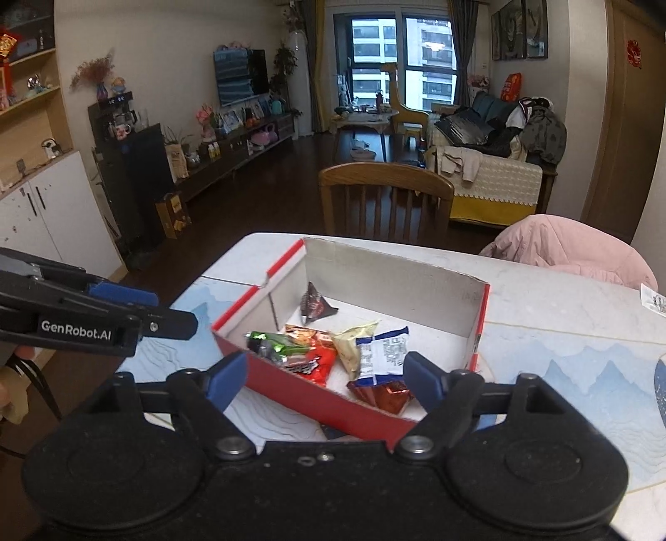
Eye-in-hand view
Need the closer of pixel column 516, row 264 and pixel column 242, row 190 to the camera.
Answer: pixel column 516, row 264
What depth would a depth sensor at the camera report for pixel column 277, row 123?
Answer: 12.2 feet
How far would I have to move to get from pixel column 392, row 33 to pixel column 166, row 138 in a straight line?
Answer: 12.0 feet
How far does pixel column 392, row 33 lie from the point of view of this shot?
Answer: 11.5 feet
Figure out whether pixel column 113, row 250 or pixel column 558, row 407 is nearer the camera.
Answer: pixel column 558, row 407
